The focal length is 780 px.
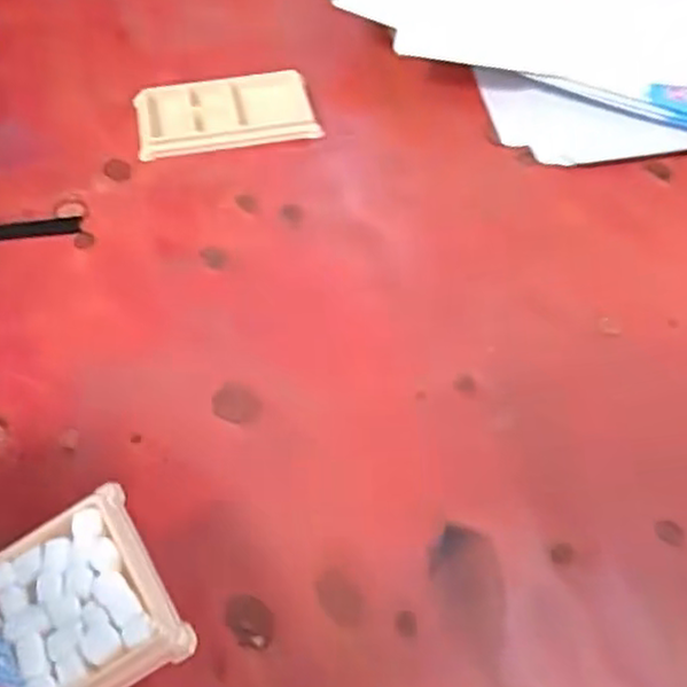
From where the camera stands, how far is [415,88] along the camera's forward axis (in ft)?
2.07

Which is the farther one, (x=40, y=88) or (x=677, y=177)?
(x=40, y=88)

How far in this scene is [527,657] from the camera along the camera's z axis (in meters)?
0.37

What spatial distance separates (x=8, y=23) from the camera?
70.4 centimetres

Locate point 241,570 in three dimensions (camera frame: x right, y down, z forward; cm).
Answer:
(-5.1, 11.2, 38.3)

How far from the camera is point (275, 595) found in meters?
0.38

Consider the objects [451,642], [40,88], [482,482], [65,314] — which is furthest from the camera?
[40,88]

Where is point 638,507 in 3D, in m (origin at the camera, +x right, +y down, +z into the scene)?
(0.149, 0.083, 0.417)

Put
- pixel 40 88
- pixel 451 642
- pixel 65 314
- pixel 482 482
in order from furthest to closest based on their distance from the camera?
pixel 40 88 → pixel 65 314 → pixel 482 482 → pixel 451 642

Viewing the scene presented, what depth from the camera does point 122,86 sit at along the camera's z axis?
2.122 ft

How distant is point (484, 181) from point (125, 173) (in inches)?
10.39

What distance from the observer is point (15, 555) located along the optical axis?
1.022ft

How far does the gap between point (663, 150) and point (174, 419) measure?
1.326 ft

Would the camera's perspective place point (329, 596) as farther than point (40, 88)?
No

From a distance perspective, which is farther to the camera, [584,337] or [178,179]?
[178,179]

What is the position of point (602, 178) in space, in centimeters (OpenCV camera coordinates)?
(18.5, -11.9, 57.8)

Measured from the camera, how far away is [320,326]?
472 millimetres

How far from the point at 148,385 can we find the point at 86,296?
84 mm

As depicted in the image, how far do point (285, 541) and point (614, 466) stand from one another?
7.10 inches

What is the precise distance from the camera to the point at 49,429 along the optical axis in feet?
1.41

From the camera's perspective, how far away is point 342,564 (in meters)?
0.38

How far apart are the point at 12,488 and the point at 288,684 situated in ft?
0.59

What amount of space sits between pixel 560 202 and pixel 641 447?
19.4 cm
